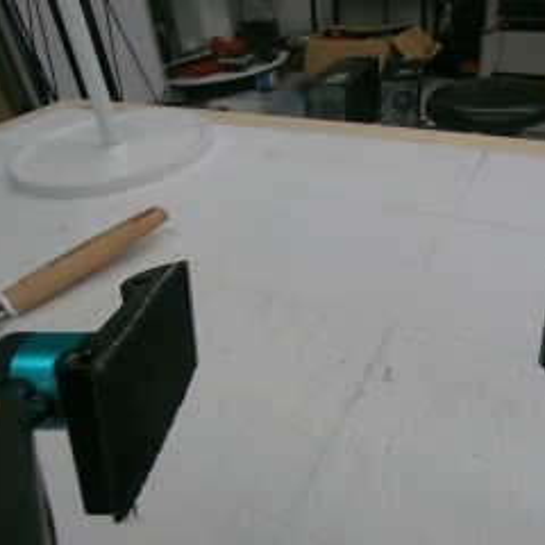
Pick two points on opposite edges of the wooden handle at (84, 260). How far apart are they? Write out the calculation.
True size ≈ 12.2 cm
Edge pixels: (4, 306), (167, 213)
Size in the image = √((167 − 4)² + (306 − 213)²) = 188 px
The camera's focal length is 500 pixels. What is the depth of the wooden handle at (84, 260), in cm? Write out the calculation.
Distance = focal length × true size ÷ size in the image = 500 × 12.2 ÷ 188 = 32.4 cm
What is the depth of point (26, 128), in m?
0.636
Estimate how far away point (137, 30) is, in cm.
253.8
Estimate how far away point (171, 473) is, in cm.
21.5
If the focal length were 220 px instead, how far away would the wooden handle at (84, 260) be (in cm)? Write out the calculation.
Distance = focal length × true size ÷ size in the image = 220 × 12.2 ÷ 188 = 14.3 cm
